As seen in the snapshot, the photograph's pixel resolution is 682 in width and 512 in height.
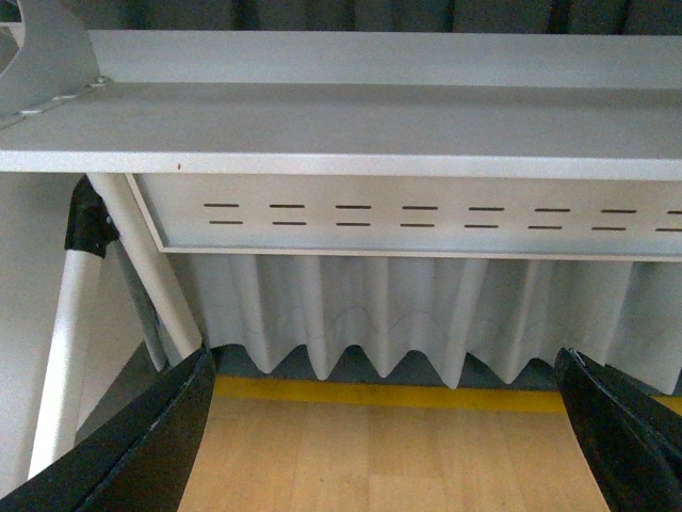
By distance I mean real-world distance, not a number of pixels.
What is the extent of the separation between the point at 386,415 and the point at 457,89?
55.9 cm

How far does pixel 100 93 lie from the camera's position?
0.492m

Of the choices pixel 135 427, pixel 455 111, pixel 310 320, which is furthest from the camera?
pixel 310 320

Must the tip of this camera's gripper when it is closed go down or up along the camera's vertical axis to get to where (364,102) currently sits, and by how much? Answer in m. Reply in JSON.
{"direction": "up", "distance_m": 0.201}

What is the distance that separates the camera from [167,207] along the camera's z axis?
55.5cm

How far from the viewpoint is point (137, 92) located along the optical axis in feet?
1.644

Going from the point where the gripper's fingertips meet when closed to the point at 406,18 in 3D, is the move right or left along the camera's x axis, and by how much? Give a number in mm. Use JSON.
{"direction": "right", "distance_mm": 71}

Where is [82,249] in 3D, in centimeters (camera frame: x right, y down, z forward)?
(-29.9, -1.5, 48.9)

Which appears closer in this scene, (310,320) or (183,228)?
(183,228)

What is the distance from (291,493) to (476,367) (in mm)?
419

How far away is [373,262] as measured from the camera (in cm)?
69.6

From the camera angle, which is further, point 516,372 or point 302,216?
point 516,372

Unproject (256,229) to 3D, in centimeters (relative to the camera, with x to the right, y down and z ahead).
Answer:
(-11.4, -4.4, 57.7)

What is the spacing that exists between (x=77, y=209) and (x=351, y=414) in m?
0.552

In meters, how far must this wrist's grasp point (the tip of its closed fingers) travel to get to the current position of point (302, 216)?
0.469

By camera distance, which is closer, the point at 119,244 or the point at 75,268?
the point at 75,268

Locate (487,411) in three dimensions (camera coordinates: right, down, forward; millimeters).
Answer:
(273, 277, 788)

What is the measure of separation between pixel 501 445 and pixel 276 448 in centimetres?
38.5

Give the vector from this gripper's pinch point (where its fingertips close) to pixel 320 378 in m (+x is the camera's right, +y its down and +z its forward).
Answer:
(-0.047, 0.194, 0.689)

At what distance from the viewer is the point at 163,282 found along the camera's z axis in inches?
23.73

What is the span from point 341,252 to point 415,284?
17.5 cm

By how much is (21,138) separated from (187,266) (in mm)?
372

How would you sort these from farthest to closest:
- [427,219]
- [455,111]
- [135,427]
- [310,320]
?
[310,320]
[427,219]
[455,111]
[135,427]

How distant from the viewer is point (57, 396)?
0.447 metres

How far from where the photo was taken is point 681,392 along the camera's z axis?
642mm

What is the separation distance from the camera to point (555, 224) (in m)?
0.549

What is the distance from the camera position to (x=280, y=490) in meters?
0.653
